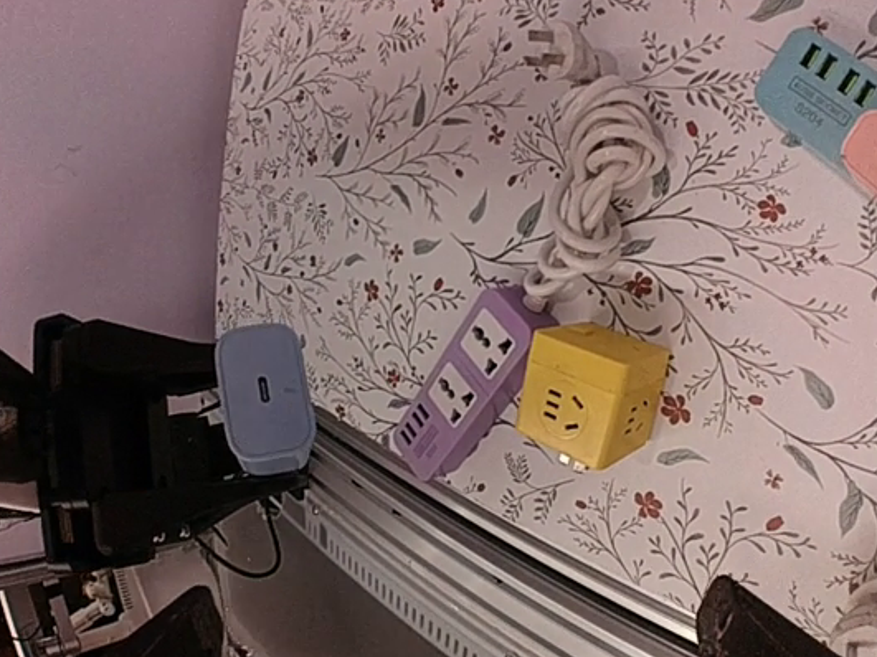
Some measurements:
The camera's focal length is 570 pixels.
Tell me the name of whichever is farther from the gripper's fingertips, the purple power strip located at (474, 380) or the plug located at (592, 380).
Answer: purple power strip
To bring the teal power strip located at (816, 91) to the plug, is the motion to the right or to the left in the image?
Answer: left
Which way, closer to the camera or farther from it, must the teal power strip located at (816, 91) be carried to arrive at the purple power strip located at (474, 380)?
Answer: farther
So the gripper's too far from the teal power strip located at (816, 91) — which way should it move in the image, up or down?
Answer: up
